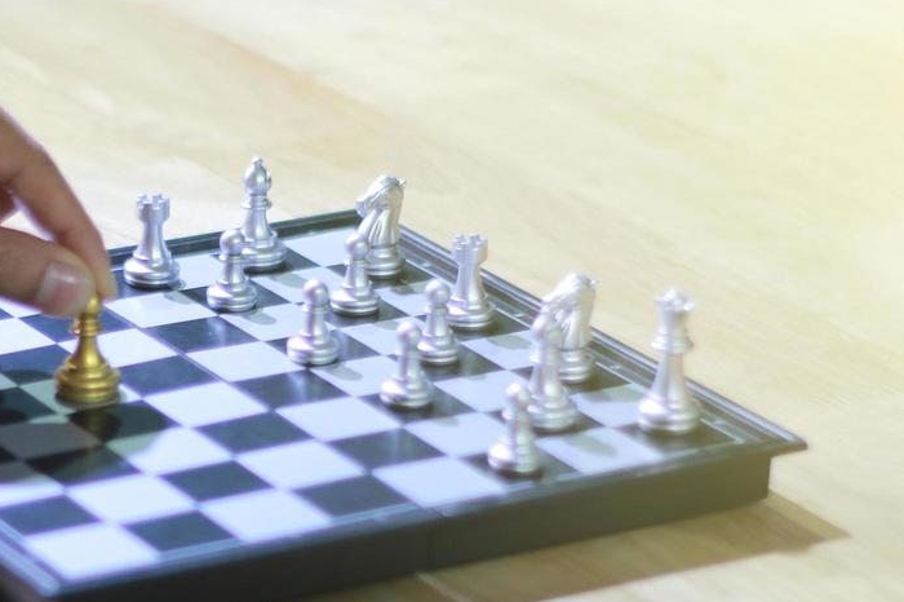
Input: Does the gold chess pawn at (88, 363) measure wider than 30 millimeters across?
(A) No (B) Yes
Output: A
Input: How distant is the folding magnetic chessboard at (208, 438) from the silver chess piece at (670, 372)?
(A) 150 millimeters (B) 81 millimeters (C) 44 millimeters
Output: A
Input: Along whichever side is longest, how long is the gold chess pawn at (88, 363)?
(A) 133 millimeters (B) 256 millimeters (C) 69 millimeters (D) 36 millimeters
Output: D
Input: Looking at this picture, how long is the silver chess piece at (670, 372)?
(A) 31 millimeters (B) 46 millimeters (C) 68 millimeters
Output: B
